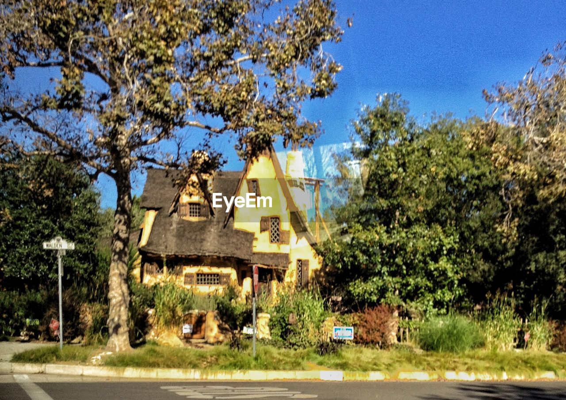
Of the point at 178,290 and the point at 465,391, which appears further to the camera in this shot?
the point at 178,290

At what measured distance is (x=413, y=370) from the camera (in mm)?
16453

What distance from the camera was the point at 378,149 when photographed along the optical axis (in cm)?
2308

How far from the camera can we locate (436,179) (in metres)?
22.8

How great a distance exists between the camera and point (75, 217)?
28.5 m

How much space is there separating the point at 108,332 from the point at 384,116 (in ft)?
42.2

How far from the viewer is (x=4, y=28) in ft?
50.7

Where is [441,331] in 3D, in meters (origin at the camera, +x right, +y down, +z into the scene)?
(4.72, 3.92, 18.92)

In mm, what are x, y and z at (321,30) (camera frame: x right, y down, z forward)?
(1047, -4642, 17328)

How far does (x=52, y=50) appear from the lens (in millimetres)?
16438

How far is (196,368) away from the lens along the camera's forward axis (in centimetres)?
1538

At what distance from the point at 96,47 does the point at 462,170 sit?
658 inches

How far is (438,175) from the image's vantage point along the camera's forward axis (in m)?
22.7

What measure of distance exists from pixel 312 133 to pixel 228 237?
20.6 m

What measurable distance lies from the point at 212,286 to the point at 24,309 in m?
15.8

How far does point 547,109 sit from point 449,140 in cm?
1046

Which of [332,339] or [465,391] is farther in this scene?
[332,339]

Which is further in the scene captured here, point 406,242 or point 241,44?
point 406,242

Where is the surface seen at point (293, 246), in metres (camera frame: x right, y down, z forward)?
(0.64, 2.89, 39.25)

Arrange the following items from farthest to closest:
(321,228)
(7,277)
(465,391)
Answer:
(321,228), (7,277), (465,391)

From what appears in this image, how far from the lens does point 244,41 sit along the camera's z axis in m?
17.4

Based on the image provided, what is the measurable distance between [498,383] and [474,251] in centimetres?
841

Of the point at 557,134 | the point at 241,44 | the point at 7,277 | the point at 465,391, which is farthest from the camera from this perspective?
the point at 7,277
